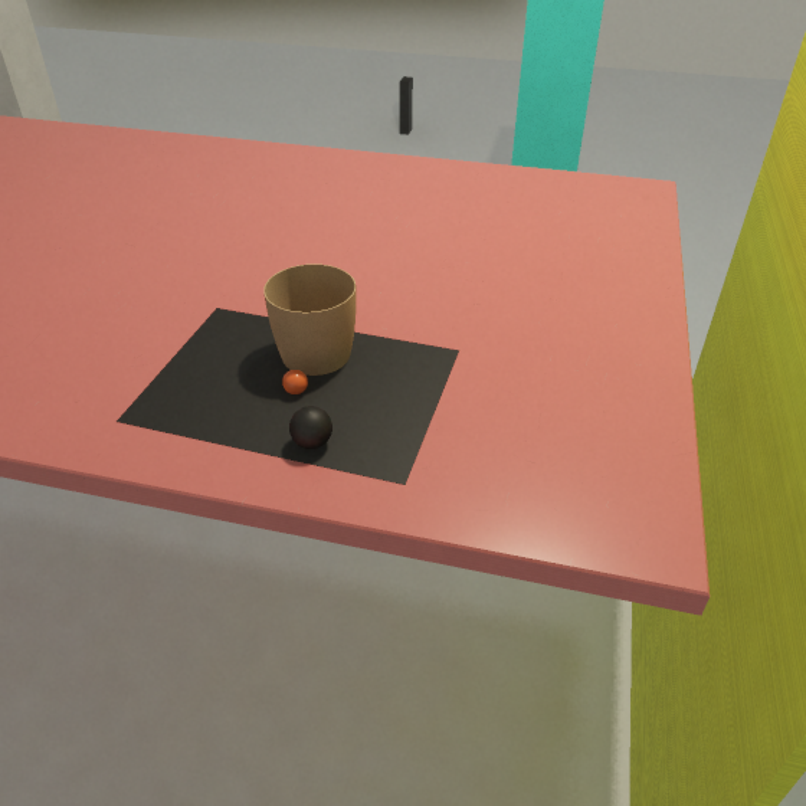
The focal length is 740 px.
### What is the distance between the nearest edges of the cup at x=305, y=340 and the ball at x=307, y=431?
3 inches

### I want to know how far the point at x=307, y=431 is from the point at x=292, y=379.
3 inches

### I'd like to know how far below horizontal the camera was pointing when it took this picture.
41°

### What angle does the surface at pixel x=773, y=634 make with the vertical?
0°

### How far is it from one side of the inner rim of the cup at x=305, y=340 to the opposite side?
4 inches

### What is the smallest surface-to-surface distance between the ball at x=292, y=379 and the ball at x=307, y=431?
2 inches

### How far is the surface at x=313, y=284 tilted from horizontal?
87°

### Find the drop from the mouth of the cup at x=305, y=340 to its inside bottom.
3 inches

